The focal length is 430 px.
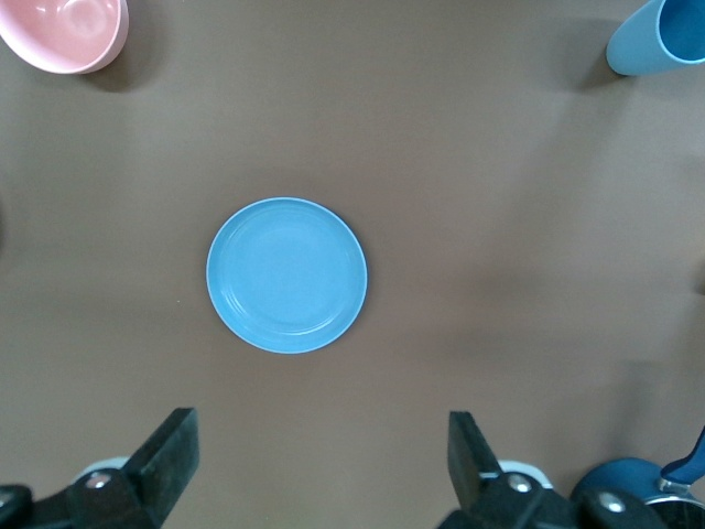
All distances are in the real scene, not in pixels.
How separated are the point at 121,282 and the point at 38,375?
7.38 inches

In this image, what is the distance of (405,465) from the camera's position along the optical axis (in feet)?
1.990

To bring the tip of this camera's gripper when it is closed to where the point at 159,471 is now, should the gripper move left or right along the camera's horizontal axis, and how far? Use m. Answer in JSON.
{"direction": "left", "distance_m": 0.045}

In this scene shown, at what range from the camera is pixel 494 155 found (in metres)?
0.515

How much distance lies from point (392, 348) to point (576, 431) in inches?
11.37

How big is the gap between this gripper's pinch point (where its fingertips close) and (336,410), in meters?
0.448

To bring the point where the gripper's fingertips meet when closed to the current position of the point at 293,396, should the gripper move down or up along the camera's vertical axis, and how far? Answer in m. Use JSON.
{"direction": "down", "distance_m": 0.119}

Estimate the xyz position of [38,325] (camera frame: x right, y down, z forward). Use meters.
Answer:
(-0.426, 0.080, 0.567)

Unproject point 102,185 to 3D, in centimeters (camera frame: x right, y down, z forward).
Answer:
(-31.4, -10.0, 52.7)

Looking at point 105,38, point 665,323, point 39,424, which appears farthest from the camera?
point 39,424

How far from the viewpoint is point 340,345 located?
1.865 ft

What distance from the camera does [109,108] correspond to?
508mm

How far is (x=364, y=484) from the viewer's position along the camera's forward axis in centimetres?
61.4

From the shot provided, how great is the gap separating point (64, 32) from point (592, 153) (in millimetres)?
637

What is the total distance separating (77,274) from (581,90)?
2.190ft

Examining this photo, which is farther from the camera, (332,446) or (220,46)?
(332,446)

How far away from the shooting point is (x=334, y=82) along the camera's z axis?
1.638 feet

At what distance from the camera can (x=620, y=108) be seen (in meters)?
0.503

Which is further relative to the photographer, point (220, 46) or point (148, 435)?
point (148, 435)

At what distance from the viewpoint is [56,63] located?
1.567ft

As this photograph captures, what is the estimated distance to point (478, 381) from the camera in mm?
578

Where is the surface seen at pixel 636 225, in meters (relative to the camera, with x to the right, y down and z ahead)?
(0.353, -0.051, 0.531)

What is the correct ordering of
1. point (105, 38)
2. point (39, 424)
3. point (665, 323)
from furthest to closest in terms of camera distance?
point (39, 424)
point (665, 323)
point (105, 38)

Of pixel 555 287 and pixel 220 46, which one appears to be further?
pixel 555 287

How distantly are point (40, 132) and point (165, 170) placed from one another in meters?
0.157

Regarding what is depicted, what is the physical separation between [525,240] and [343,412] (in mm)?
335

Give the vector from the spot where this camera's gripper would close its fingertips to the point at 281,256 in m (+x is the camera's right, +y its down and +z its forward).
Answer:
(-0.083, -0.072, 0.377)
